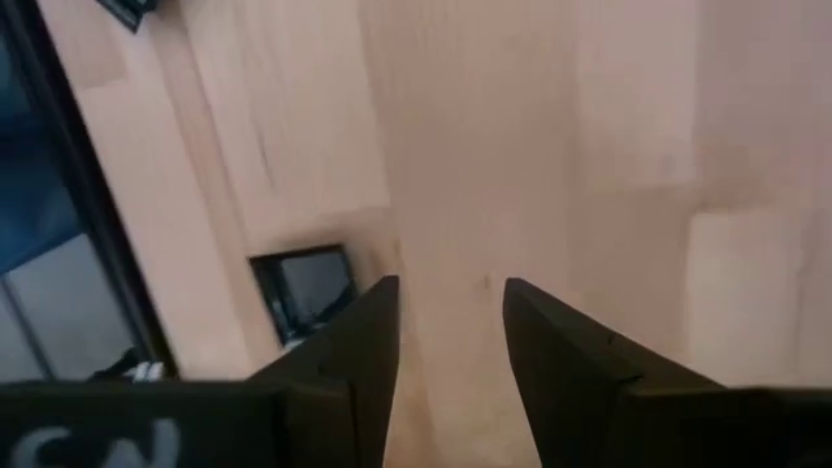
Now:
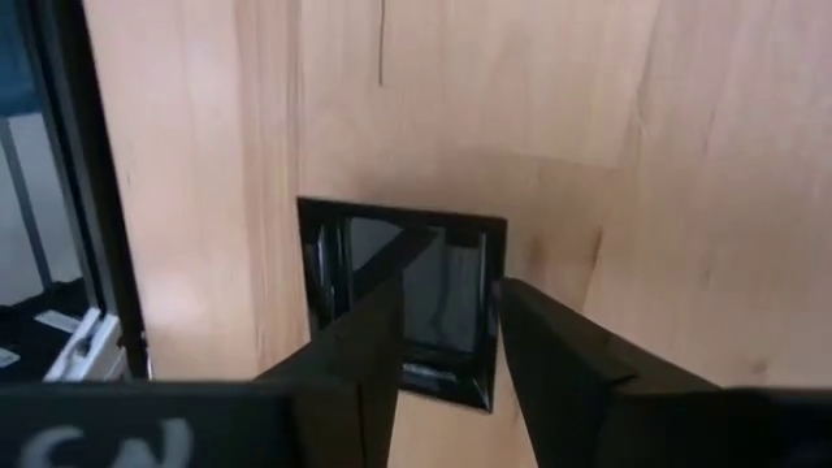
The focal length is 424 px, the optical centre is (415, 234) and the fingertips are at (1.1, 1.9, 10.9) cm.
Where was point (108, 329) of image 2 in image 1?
[156, 370]
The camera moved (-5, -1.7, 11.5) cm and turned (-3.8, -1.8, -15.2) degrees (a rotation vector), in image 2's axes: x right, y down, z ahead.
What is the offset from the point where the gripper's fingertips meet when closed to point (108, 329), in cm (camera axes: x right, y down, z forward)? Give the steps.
Same point in image 1: (156, 370)
Lens distortion: small
Without the rotation = (156, 370) rotated by (3.8, 1.8, 15.2) degrees = (155, 270)
Disparity in y = 270 - 329 = -59 px
Pixels from centre = 270 - 234 = 36 px
Depth = (focal length · move down - pixels from centre · move ahead) / disparity = (424 · (-1.7) - 36 · 11.5) / (-59) = (-720.8 - 414) / (-59) = -1134.8 / (-59) = 19.2 cm
Right of the camera = (x - centre x) · depth / focal length = (108 - 415) · 19.2 / 424 = -13.9 cm
Down from the camera = (y - centre y) · depth / focal length = (329 - 234) · 19.2 / 424 = 4.3 cm
From the fingertips = (right, down, depth) - fingertips = (-13.9, 4.3, 19.2) - (1.1, 1.9, 10.9) = (-15.0, 2.4, 8.3) cm
Between the fingers? no
